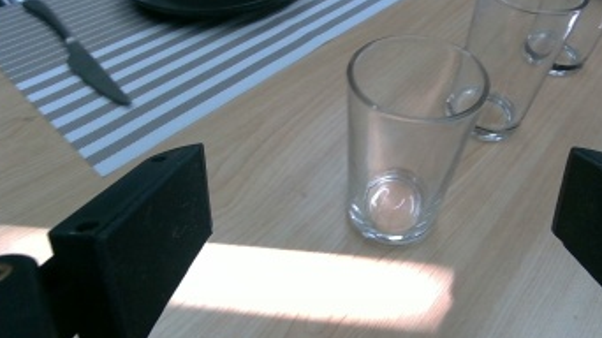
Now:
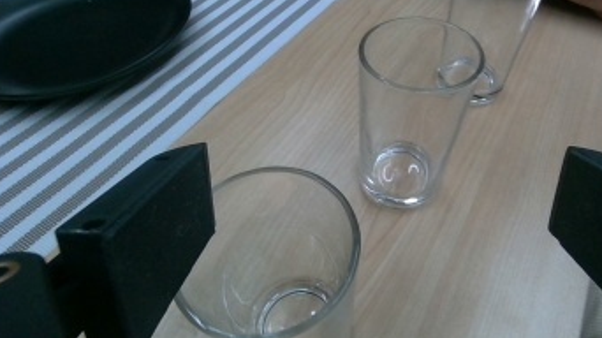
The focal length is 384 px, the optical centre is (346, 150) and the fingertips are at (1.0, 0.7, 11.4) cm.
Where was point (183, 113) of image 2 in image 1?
[298, 45]
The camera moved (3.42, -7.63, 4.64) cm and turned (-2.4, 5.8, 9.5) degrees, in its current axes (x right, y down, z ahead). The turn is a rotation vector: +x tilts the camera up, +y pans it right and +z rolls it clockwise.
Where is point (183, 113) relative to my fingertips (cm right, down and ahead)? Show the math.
In image 1: (298, 45)
Lens distortion: small
Corrected for the turn = (298, 45) rotated by (2.4, -5.8, -9.5) degrees = (238, 38)
Disparity in y = 38 - 113 = -75 px
Pixels from centre = 38 - 150 = -112 px
Depth = (focal length * move down - pixels from centre * move ahead) / disparity = (384 * (-7.63) - (-112) * 4.64) / (-75) = (-2929.92 - (-519.68)) / (-75) = -2410.24 / (-75) = 32.1 cm
Right of the camera = (x - centre x) * depth / focal length = (183 - 346) * 32.1 / 384 = -13.6 cm
Down from the camera = (y - centre y) * depth / focal length = (113 - 150) * 32.1 / 384 = -3.1 cm
From the fingertips = (right, down, depth) - fingertips = (-13.6, -3.1, 32.1) - (1.0, 0.7, 11.4) = (-14.6, -3.8, 20.7) cm
Between the fingers? no
